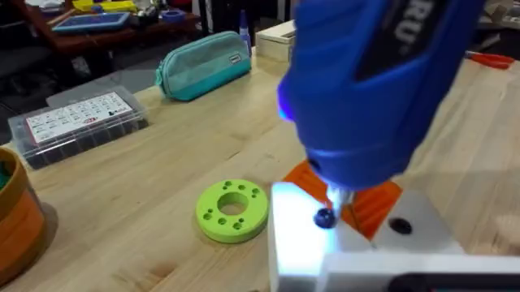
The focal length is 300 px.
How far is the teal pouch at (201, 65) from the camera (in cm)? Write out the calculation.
Physical size ≈ 10.0 cm
Edges: (190, 43), (212, 88)
Size in pixels = √((212 - 190)² + (88 - 43)²) = 50 px
Depth = focal length × physical size / size in pixels = 300 × 10.0 / 50 = 60.0 cm
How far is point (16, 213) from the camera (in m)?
0.289
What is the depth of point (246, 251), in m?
0.332
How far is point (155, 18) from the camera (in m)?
1.457
